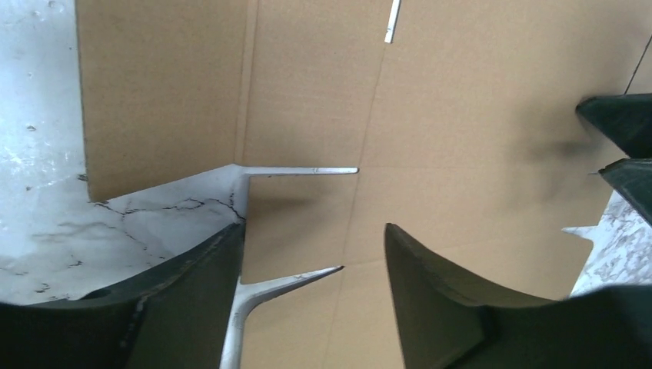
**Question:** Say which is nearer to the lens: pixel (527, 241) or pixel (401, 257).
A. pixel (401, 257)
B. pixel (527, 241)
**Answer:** A. pixel (401, 257)

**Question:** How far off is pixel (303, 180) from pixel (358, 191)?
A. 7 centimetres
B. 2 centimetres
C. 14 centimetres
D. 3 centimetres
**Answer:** D. 3 centimetres

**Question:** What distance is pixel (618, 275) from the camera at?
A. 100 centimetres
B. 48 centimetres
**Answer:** B. 48 centimetres

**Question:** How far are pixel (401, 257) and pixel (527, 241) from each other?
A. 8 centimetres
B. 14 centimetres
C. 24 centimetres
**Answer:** C. 24 centimetres

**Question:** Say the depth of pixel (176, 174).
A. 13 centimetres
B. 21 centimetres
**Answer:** A. 13 centimetres

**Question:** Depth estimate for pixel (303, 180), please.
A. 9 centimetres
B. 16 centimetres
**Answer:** B. 16 centimetres

